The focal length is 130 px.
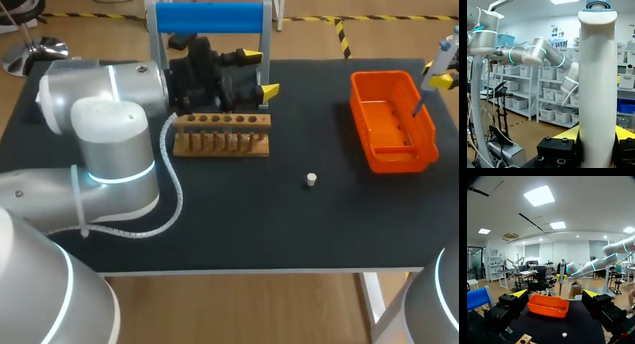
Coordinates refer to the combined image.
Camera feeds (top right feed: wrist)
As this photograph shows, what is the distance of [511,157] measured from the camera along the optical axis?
103.7cm

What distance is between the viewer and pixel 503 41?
348.0cm

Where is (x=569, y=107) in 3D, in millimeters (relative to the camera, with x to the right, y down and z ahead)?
(384, 516, 2804)

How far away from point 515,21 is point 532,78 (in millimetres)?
2257

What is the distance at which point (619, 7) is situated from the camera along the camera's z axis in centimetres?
209.5

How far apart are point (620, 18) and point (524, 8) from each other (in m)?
2.387

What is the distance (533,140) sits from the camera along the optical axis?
2.048 metres

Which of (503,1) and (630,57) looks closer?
(503,1)

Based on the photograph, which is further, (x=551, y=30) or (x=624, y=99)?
(x=551, y=30)

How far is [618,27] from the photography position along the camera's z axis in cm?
236.7

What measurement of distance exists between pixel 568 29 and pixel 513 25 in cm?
226.7

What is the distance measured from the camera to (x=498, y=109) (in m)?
1.919

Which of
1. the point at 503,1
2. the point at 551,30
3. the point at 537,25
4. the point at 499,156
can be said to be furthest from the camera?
the point at 537,25

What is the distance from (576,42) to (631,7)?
1393 mm

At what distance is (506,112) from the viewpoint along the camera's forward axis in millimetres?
3394

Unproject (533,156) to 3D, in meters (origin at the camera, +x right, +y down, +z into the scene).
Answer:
(-0.310, 0.966, 1.610)

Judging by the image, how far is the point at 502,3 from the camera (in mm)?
792

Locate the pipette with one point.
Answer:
[598,90]
